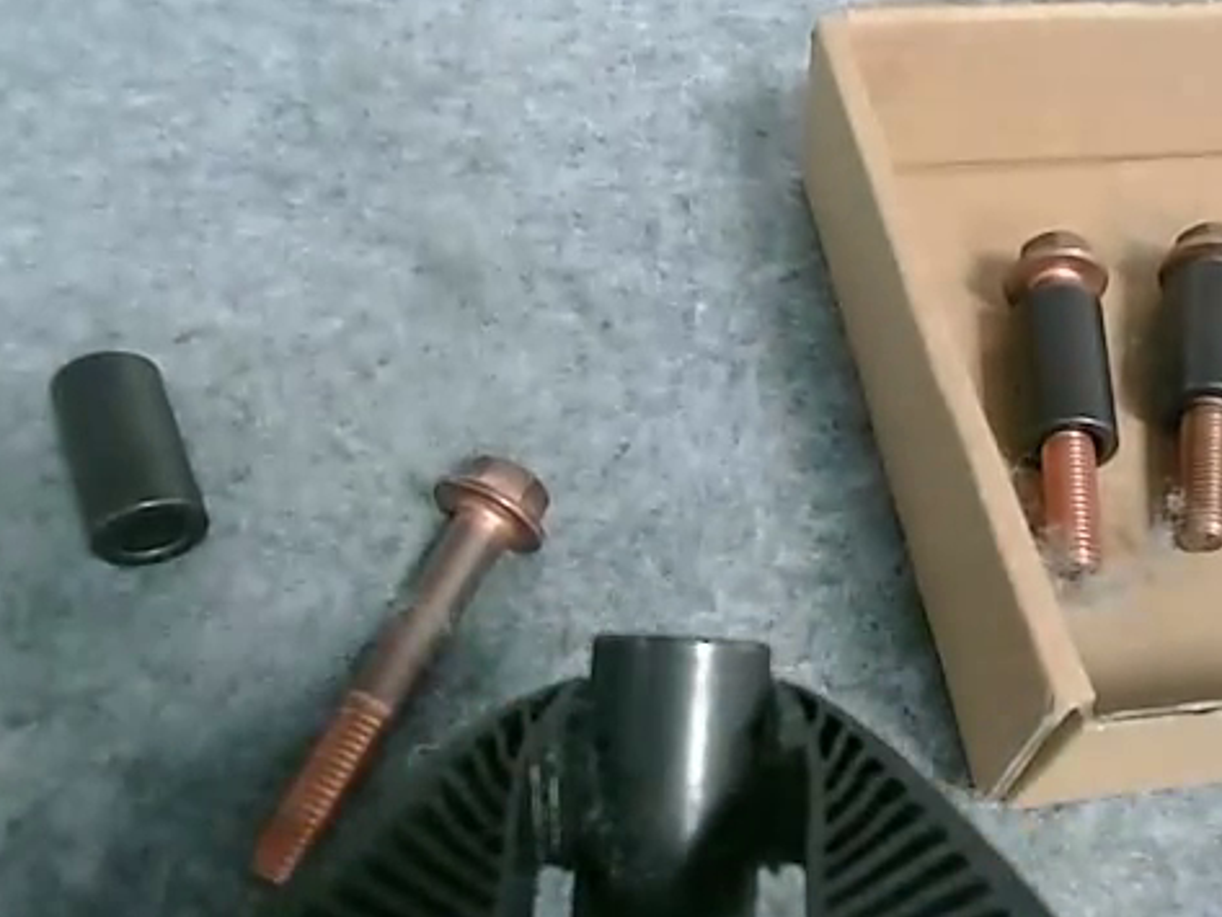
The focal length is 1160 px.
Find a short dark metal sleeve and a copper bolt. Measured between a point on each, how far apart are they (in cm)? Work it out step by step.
Short dark metal sleeve: pixel (143, 512), depth ≈ 18.5 cm
Copper bolt: pixel (492, 499), depth ≈ 19.3 cm
Gap in the image plane ≈ 5.3 cm
Depth gap = 19.3 − 18.5 = 0.8 cm
Total distance = √(gap in the image plane² + depth gap²) = √(5.3² + 0.8²) = 5.4 cm
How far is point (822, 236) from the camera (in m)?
0.247
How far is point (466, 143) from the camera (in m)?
0.258
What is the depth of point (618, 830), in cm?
11.0
